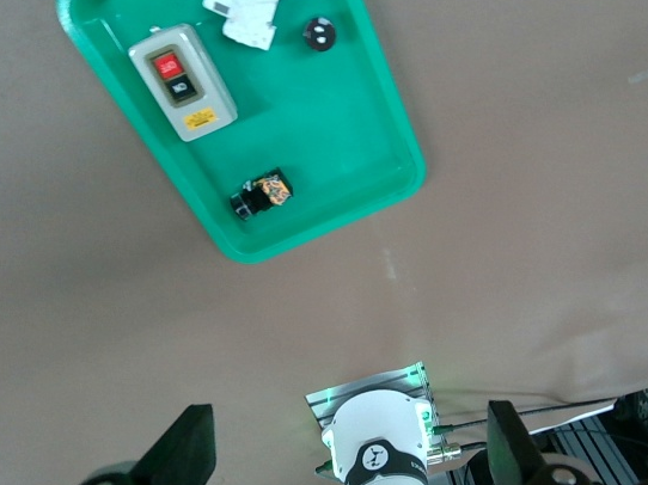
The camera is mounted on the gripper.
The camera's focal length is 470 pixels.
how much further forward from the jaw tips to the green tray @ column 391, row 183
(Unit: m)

0.405 meters along the approach axis.

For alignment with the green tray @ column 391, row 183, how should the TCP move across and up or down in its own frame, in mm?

Aligning the claw with the green tray @ column 391, row 183 in the end effector's frame takes 20 millimeters to the right and 90 millimeters up.

